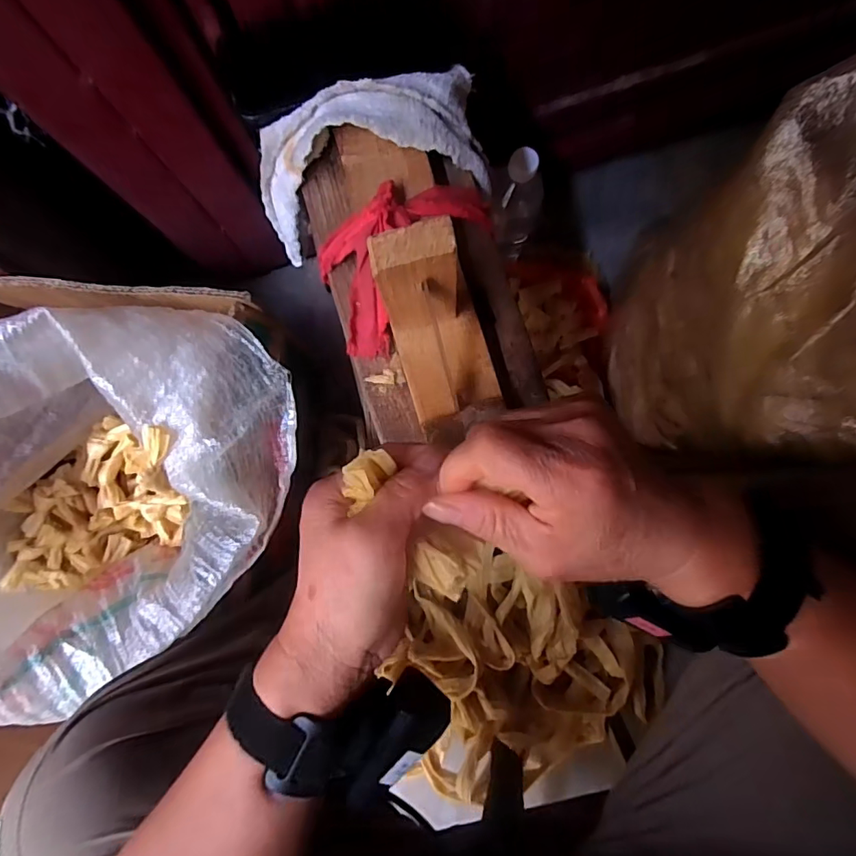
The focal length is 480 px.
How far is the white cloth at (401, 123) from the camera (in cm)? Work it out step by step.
Edges: (262, 196), (466, 117)
True size ≈ 17.1 cm
Size in pixels = √((466 − 262)² + (196 − 117)²) = 219 px
Distance = focal length × true size ÷ size in pixels = 480 × 17.1 ÷ 219 = 37.5 cm
